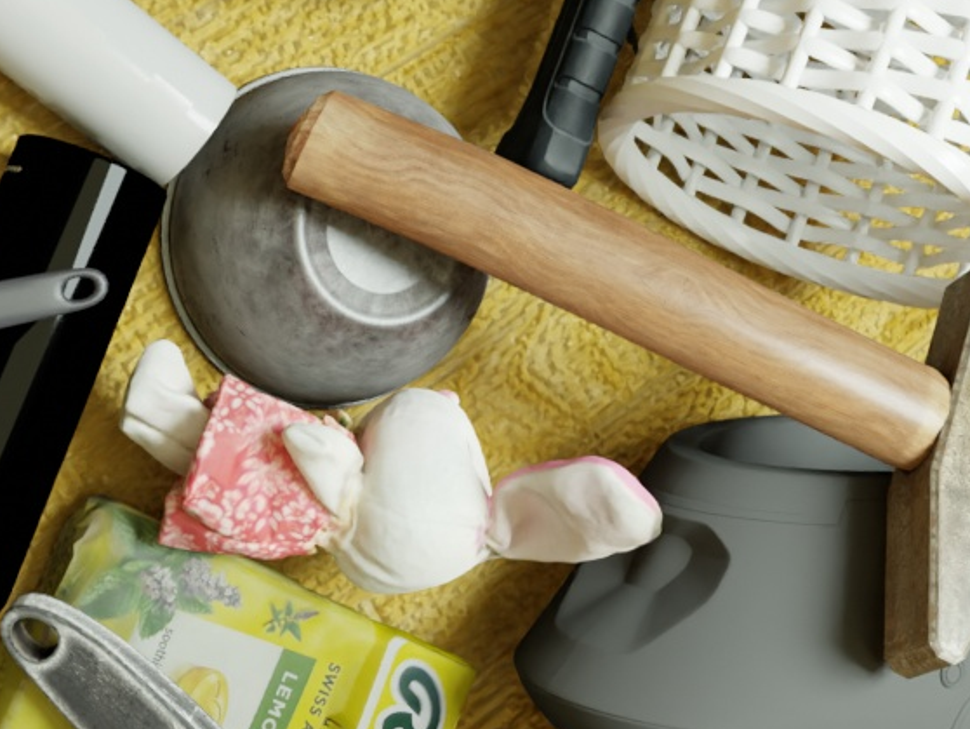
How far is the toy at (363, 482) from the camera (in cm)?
61.2
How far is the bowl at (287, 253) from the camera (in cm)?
64.6
